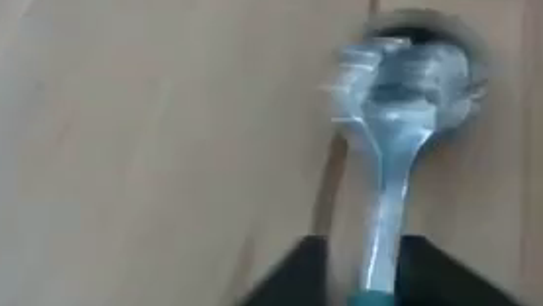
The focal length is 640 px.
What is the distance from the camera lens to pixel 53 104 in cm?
12.9

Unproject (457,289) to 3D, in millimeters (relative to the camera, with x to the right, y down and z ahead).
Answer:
(25, 18, 83)

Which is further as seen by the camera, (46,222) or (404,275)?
(46,222)

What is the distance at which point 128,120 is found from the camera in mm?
127

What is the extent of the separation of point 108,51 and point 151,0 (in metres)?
0.016

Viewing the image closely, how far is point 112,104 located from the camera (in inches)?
5.08

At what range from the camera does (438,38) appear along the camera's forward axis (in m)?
0.127

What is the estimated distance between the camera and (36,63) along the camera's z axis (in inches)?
5.32

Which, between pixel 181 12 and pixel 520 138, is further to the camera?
pixel 181 12

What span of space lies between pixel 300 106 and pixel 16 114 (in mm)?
56

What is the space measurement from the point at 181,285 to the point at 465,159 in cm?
5.5

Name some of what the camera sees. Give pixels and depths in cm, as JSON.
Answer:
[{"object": "blue-handled spoon", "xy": [383, 177], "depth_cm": 11.3}]

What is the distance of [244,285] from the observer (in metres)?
0.105

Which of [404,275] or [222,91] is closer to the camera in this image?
[404,275]

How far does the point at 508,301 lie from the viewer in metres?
0.078

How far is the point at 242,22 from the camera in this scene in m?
0.138

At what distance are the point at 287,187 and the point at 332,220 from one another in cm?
1.1

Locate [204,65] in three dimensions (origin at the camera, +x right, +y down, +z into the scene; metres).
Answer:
(-0.014, -0.018, 0.134)
